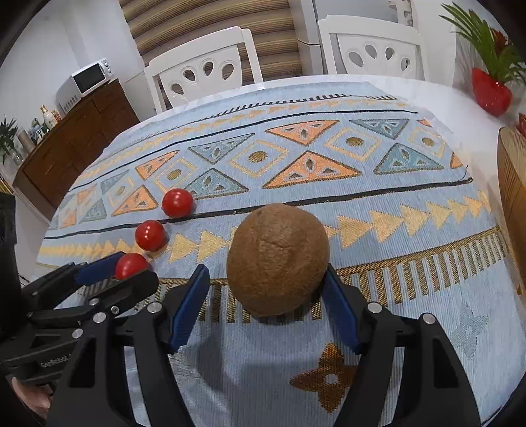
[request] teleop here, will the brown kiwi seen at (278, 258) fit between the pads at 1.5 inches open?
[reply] no
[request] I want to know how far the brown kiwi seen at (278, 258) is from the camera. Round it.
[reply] Its depth is about 9 centimeters.
